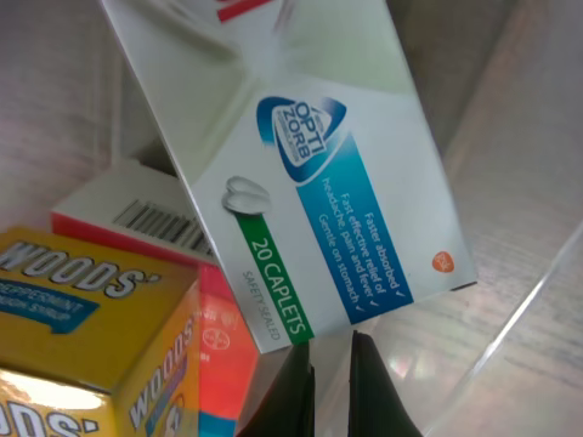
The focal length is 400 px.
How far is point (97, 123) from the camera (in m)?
0.14
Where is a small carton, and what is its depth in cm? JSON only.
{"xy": [66, 315], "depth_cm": 8.7}
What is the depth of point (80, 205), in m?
0.11
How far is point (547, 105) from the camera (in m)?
0.12
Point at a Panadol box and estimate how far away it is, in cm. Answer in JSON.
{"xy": [273, 78], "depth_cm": 7.3}
